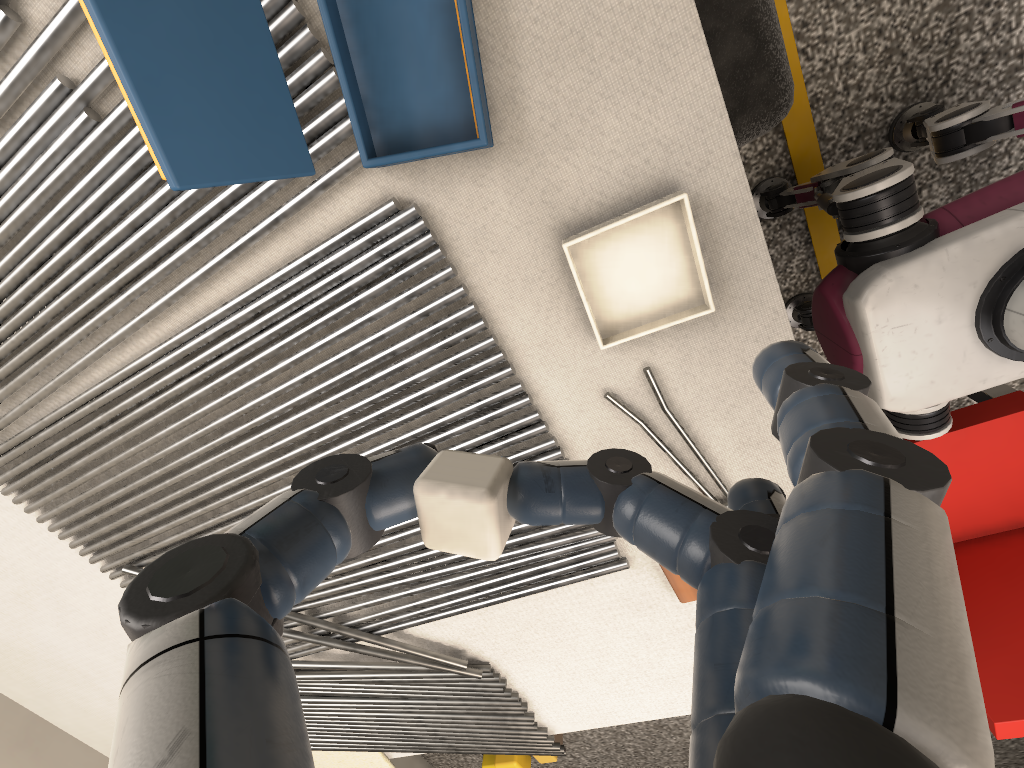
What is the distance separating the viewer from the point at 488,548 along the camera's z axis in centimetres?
10.5

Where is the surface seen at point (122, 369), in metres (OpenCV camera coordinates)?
(-0.557, -0.021, 0.617)

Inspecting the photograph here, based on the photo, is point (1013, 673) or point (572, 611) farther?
point (1013, 673)

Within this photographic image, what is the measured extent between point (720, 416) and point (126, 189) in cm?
76.6

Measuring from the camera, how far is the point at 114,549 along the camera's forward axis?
816mm

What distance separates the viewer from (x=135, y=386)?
633 mm

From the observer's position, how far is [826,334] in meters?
0.767

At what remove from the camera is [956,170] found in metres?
1.002

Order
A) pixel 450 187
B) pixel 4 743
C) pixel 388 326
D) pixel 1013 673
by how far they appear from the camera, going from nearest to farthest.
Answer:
pixel 450 187 → pixel 388 326 → pixel 1013 673 → pixel 4 743

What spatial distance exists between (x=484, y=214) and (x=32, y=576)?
123.3 centimetres

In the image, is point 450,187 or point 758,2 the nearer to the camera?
point 450,187

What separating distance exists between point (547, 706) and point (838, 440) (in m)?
1.094

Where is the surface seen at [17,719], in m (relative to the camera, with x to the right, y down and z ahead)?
(-1.569, 1.064, 1.369)

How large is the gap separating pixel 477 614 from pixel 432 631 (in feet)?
0.375

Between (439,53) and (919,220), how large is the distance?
0.732 metres

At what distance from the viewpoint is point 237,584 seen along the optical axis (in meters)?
0.078

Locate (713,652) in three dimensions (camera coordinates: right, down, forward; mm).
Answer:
(31, 41, 66)

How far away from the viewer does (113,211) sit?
509 mm

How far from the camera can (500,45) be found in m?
0.408

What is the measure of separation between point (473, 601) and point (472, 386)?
0.448m

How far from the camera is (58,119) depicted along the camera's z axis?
46.8cm

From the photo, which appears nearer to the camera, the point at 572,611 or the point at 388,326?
the point at 388,326

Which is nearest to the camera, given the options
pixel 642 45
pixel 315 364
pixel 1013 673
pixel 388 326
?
pixel 642 45
